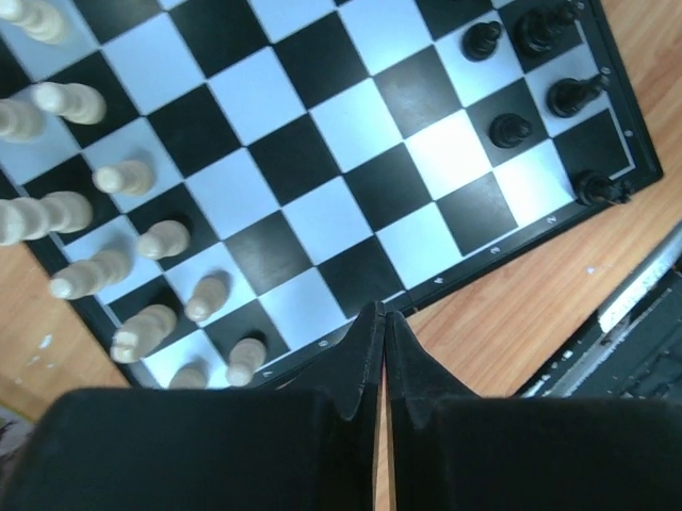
<question>Not the pixel distance, the real one: how far is the spot at <161, 117> from the spot at <137, 310>? Roughly is fine.</question>
<answer>4 inches</answer>
<question>Not the pixel distance, the real one: how far is the spot at <490, 158> from the spot at <231, 132>? Roughly is fine.</question>
<answer>5 inches</answer>
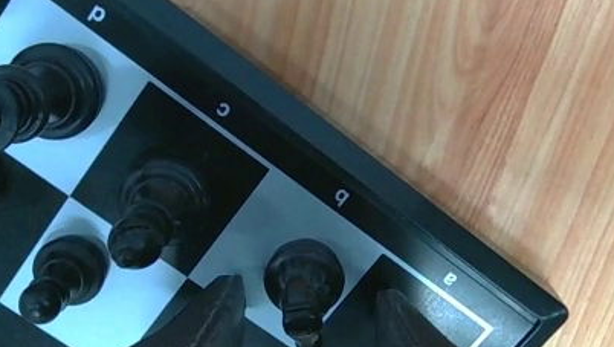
<question>Not the pixel distance, the real one: how far is the spot at <118, 8> from the spot at <300, 304>? Roughly is fine.</question>
<answer>3 inches</answer>
<question>Not the pixel distance, the real one: how far is the spot at <315, 46> from the spot at <604, 256>? Roughly is fine.</question>
<answer>4 inches</answer>
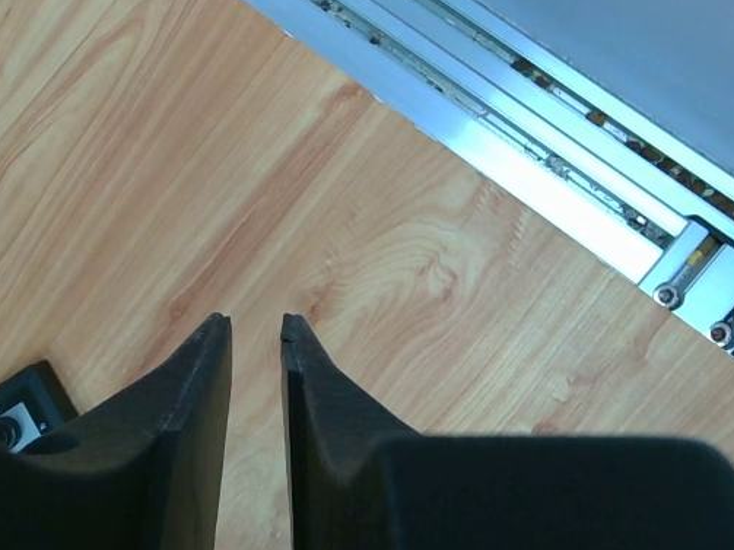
<question>Not the pixel distance, the real one: how far is the spot at <248, 409> from the spot at <175, 202>? Roughly is fine.</question>
<answer>4 inches</answer>
<question>Not the pixel distance, the real one: how far is the spot at <323, 47> from the spot at <638, 406>? Roughly is fine.</question>
<answer>9 inches</answer>
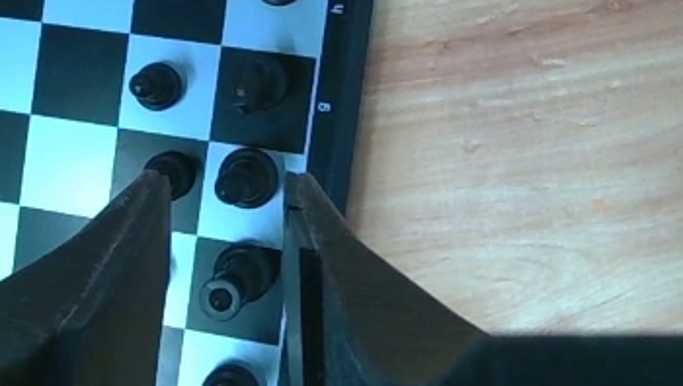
<question>Not the pixel distance, the real one: how far is the spot at <678, 291> from the spot at <660, 153>? Roughly is fine.</question>
<answer>2 inches</answer>
<question>Not the pixel distance, the real one: how far is the spot at <133, 168> from the spot at <465, 248>? Roughly is fine.</question>
<answer>4 inches</answer>
